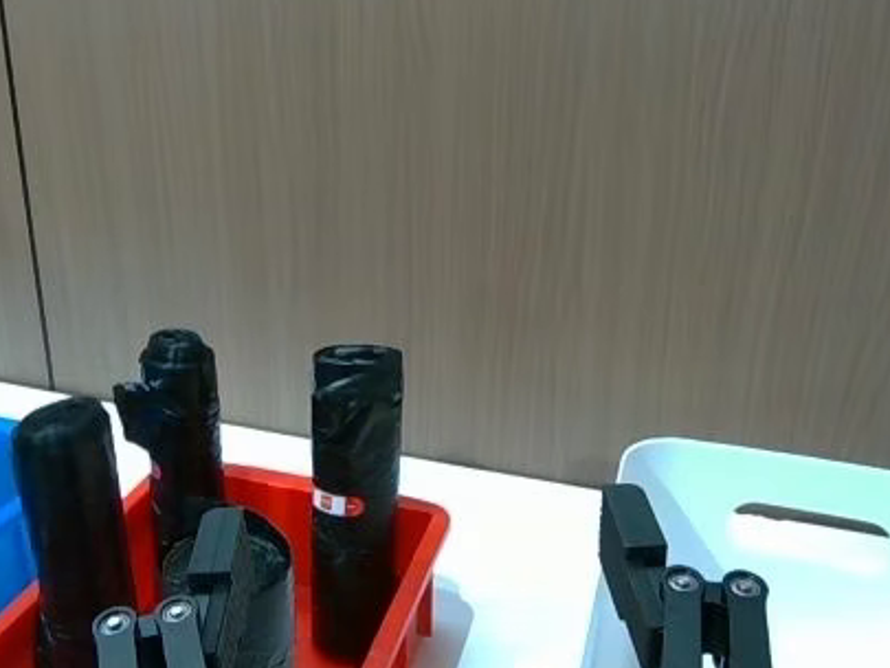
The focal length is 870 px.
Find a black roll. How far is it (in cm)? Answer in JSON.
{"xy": [64, 460], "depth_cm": 36.0}
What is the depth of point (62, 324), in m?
0.725
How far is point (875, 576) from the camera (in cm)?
43.8
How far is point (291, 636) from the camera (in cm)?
24.3
